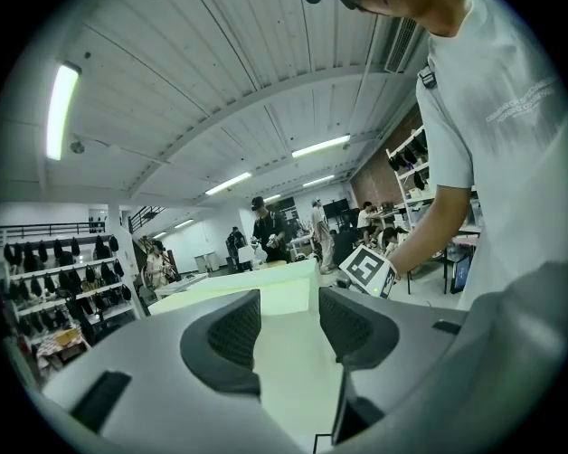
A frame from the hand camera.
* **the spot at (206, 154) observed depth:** 2.20 meters
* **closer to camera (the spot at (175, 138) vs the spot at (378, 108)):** The spot at (175, 138)
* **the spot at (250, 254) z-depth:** 1.64 meters
